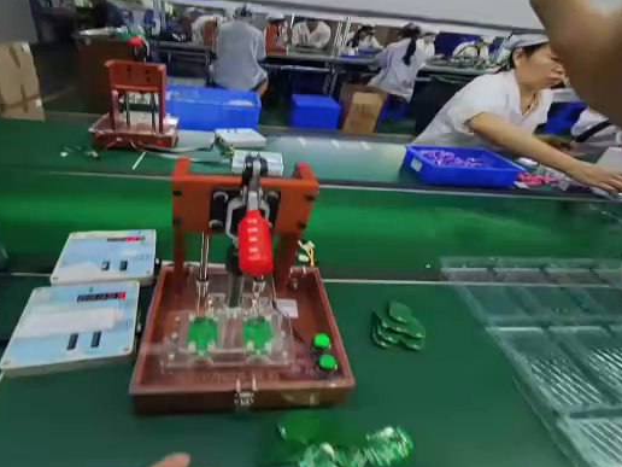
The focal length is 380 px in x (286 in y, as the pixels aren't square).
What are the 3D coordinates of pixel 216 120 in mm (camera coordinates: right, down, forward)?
(-498, -778, 1826)

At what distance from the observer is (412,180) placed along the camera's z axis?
3.425ft

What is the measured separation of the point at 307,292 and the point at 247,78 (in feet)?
11.432

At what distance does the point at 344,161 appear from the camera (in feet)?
3.663

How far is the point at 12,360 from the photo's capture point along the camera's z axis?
0.374m

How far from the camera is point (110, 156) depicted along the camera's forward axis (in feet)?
3.710

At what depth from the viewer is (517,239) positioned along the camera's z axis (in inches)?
51.00

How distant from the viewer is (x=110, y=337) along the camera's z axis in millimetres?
413

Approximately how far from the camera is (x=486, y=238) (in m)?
1.330

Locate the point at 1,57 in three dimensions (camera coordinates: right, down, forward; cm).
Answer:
(-164.0, -121.2, 162.8)

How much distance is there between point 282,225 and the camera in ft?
1.135

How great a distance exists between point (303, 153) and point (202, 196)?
85.9 centimetres

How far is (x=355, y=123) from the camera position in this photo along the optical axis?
343.1 centimetres

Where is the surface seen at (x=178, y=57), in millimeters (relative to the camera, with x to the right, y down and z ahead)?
(-1481, -2592, 3678)
